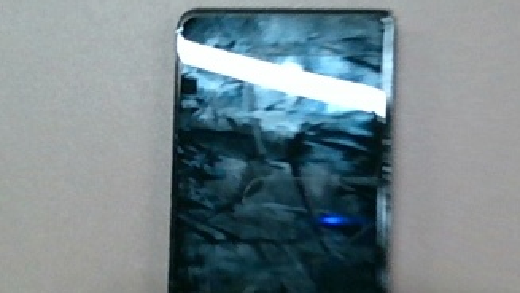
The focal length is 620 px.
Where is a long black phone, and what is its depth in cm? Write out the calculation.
Pixel: (280, 253)
Edge pixels: (168, 247), (388, 254)
Size in the image = √((388 − 168)² + (254 − 247)²) = 220 px
Real size ≈ 7.2 cm
Depth = focal length × real size / size in the image = 620 × 7.2 / 220 = 20.3 cm
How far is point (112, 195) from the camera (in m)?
0.21
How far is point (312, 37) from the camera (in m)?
0.20
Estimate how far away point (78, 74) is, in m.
0.22
